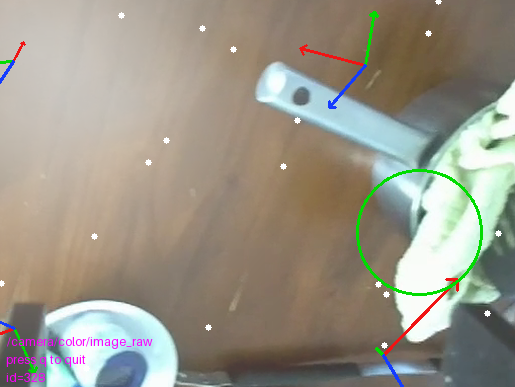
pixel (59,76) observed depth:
48 centimetres.
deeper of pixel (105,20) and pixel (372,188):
Pixel (372,188).
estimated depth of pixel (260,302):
62 centimetres.
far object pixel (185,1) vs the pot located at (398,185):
The pot located at (398,185).
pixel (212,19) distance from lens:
51 centimetres.
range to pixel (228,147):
55 centimetres.
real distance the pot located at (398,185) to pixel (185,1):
21 centimetres.
